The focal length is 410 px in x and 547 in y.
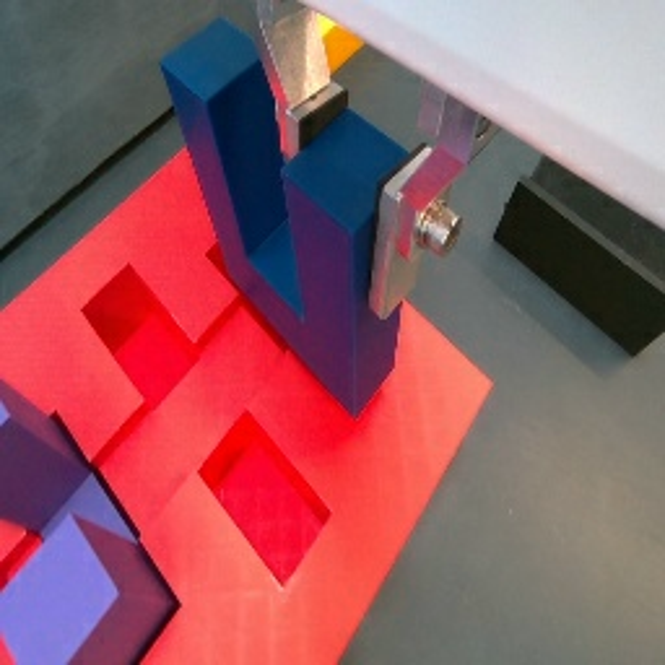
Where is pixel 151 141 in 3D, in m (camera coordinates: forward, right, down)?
(0.357, -0.152, -0.128)

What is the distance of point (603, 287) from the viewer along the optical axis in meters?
0.28

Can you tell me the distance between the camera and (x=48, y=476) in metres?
0.18

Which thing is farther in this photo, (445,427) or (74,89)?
(74,89)

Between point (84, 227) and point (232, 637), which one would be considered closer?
point (232, 637)

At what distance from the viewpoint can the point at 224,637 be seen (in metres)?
0.18

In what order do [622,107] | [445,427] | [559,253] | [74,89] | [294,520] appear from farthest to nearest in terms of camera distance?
[74,89] → [559,253] → [294,520] → [445,427] → [622,107]

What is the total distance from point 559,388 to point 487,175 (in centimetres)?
15.1

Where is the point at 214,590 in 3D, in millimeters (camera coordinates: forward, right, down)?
(183, -50, 87)

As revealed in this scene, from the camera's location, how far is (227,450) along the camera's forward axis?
230 millimetres

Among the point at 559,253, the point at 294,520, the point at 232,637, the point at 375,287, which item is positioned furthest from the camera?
the point at 559,253

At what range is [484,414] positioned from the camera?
10.74 inches

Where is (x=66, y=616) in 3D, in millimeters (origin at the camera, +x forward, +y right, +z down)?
(130, -83, 68)

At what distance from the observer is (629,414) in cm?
27.5

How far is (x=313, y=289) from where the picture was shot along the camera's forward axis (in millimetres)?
154

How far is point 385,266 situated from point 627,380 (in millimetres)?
254

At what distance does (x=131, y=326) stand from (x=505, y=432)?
25.4 centimetres

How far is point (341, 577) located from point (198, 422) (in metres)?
0.10

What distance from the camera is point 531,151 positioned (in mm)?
364

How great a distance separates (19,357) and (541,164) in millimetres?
384

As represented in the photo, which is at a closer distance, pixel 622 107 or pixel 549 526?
pixel 622 107

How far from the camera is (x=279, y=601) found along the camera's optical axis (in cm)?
18.2

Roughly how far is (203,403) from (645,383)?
0.979 feet
